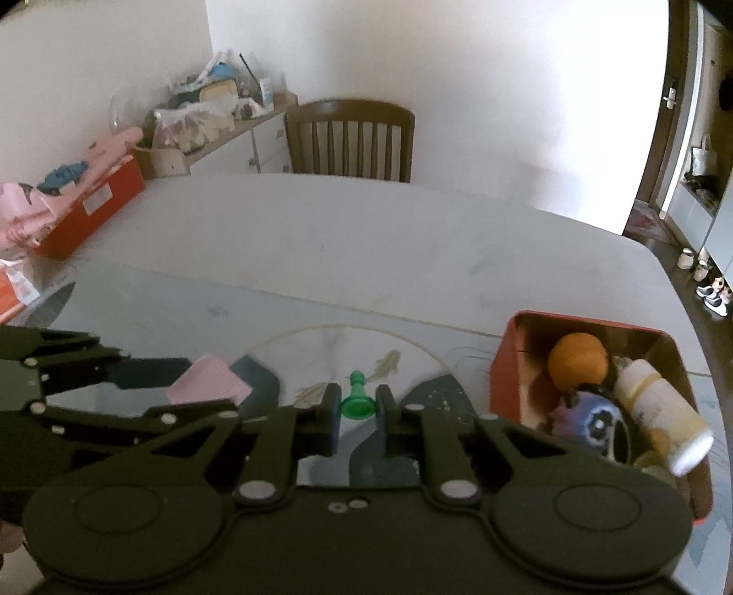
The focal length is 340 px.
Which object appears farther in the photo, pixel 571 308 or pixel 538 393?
pixel 571 308

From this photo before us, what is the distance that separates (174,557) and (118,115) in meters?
1.043

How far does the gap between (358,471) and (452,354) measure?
0.450 ft

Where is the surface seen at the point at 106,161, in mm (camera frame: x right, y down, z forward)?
(-510, -306, 497)

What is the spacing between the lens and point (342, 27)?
821 mm

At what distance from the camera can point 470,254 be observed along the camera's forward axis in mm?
406

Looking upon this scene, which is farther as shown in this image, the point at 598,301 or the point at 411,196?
the point at 411,196

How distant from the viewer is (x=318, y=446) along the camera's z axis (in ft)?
0.305

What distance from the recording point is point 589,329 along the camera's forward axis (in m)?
0.247

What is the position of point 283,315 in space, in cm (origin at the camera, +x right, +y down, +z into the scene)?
(-7.9, 0.2, 35.0)

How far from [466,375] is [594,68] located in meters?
1.100

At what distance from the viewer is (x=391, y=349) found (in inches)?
12.36

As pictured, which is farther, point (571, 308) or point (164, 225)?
point (164, 225)

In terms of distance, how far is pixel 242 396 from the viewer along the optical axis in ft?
0.651

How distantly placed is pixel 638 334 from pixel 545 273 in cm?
16.0

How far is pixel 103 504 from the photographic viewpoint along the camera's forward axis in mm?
41

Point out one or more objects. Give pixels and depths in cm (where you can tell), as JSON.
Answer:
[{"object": "wooden chair", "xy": [352, 110], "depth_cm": 98.8}, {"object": "orange ball", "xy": [578, 359], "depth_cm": 22.5}, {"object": "small green pawn", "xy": [356, 403], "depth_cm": 13.3}, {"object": "red bin", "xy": [504, 365], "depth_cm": 24.9}, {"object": "pale bottle", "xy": [659, 411]}, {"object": "painted table mat", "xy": [320, 347], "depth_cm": 31.9}]

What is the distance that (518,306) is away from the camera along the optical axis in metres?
0.342
